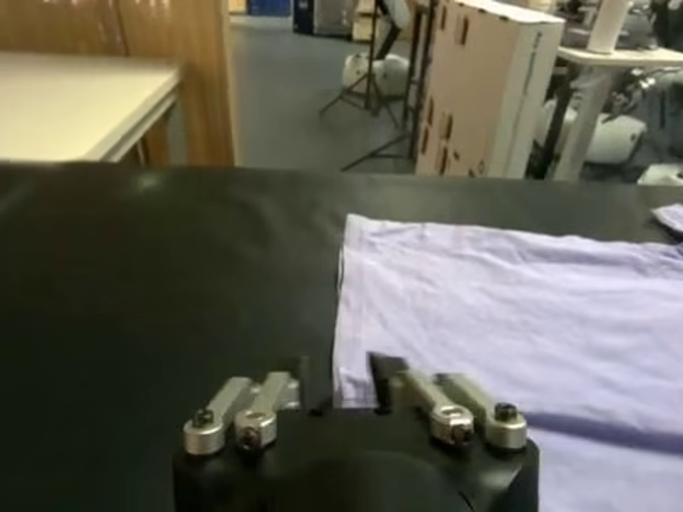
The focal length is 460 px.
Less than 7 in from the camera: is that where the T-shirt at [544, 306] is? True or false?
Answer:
False.
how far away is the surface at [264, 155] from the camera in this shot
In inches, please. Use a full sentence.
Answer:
The estimated depth of the surface at [264, 155] from the camera is 104.5 in.
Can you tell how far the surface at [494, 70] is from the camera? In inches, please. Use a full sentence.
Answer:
From where the picture was taken, the surface at [494, 70] is about 48.3 in away.
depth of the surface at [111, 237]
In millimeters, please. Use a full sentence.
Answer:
The distance from the camera to the surface at [111, 237] is 406 mm.
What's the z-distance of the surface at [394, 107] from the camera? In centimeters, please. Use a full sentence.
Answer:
The range from the camera to the surface at [394, 107] is 341.3 cm.
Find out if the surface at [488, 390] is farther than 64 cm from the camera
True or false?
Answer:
False.
